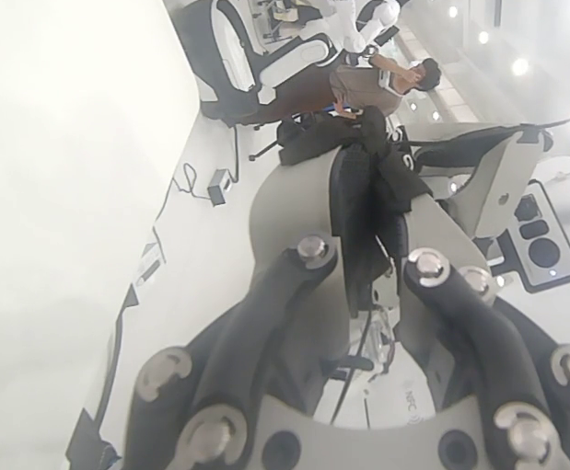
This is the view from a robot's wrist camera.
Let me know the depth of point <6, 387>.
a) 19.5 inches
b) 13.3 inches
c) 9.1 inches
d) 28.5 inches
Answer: b)
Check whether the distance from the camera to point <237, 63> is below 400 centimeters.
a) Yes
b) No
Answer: a)
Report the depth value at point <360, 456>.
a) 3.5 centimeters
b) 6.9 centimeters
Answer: b)
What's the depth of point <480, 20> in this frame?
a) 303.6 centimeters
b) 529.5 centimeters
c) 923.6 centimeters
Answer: b)
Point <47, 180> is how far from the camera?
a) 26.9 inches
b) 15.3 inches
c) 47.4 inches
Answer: b)
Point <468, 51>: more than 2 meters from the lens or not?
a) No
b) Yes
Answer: b)
